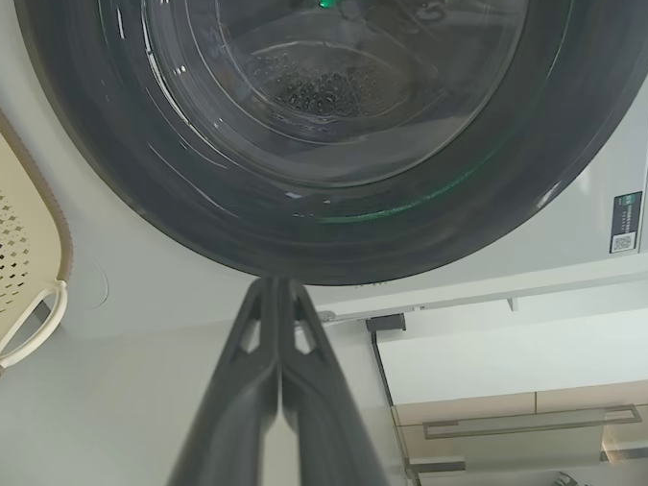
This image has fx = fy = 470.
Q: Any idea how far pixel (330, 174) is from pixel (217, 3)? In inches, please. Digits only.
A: 6.5
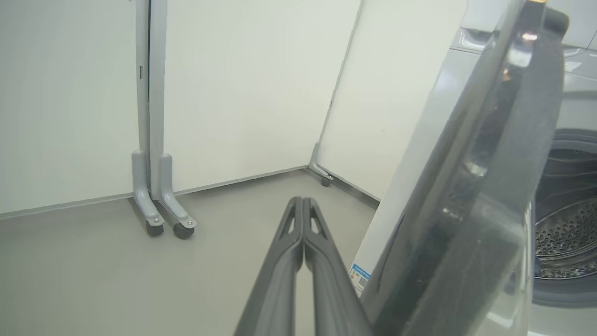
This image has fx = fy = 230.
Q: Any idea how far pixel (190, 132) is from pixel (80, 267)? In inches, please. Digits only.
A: 17.8
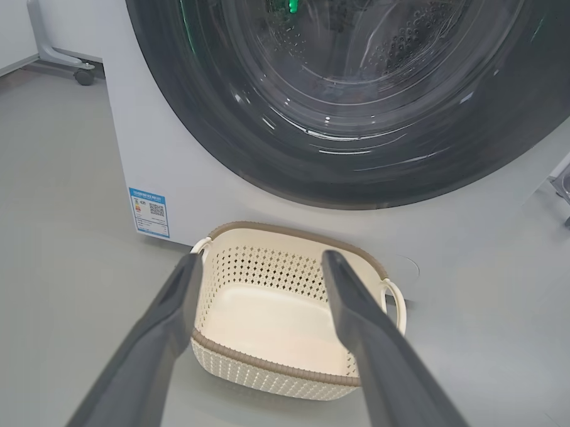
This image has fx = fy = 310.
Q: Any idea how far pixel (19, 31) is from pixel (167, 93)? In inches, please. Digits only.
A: 32.2
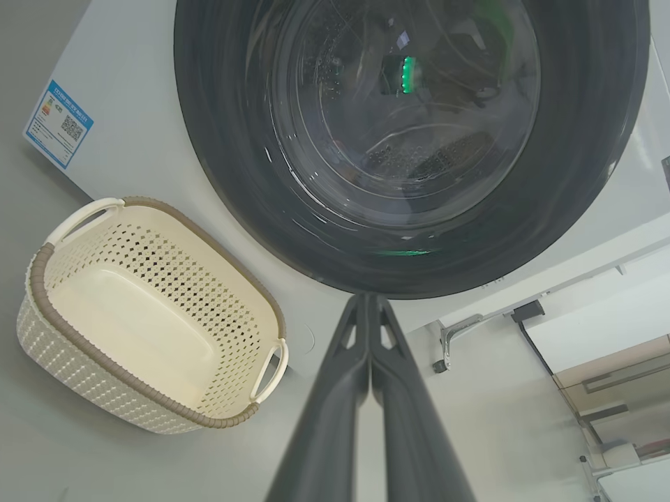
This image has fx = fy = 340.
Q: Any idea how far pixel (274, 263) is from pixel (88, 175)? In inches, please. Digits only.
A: 10.1
